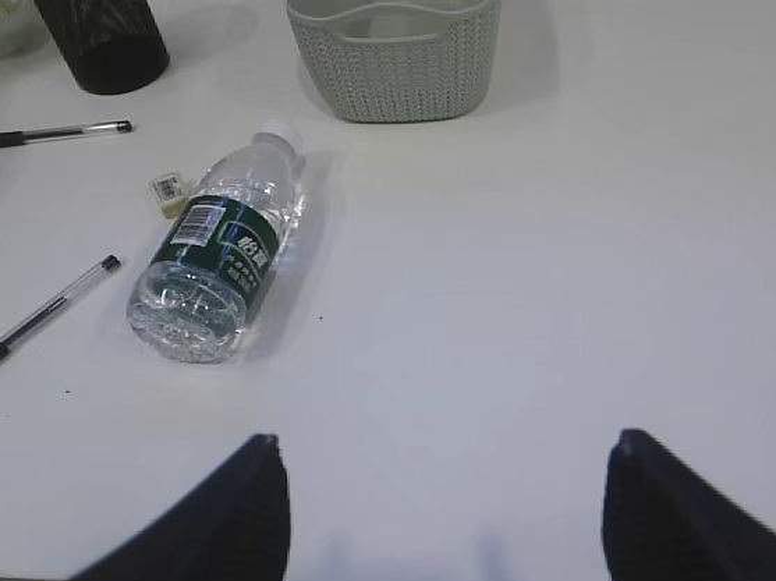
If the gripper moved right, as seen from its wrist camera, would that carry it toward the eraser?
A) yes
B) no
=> B
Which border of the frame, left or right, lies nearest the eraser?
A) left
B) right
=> A
